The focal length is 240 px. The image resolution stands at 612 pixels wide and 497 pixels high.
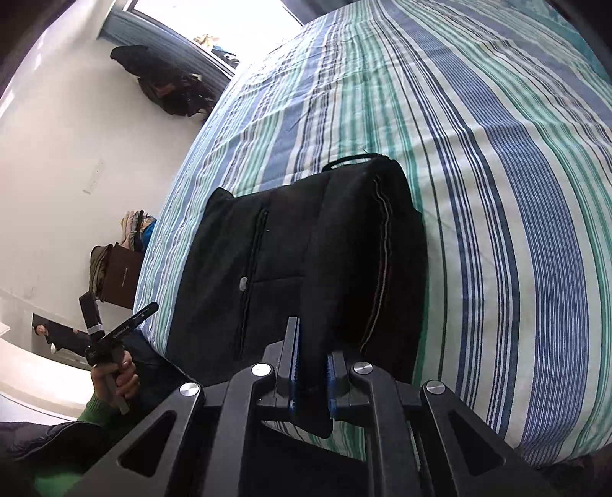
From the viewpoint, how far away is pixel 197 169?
2.116 ft

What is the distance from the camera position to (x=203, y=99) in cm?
178.9

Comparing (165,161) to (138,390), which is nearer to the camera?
(138,390)

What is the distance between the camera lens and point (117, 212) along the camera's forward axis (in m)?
1.452

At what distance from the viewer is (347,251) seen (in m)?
0.121

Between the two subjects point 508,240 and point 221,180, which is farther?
point 221,180

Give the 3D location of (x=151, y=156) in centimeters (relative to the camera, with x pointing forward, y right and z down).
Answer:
(170.4, -150.6, -100.9)

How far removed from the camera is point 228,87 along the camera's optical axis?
1.044 meters

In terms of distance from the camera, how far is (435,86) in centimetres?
22.5

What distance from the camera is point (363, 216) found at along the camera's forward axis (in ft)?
0.430

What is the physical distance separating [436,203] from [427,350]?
0.120 metres

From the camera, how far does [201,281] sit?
0.236 metres

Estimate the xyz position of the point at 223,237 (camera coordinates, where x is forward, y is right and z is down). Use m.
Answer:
(0.247, -0.094, -0.027)

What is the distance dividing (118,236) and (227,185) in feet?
5.663

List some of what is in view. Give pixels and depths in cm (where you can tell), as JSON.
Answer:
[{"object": "striped bed", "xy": [497, 153], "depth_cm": 15.0}, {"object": "black pants", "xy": [306, 260]}]

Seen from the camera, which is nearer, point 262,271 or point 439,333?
point 439,333

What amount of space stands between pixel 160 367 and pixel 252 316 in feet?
1.312

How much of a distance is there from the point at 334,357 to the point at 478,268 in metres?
0.128
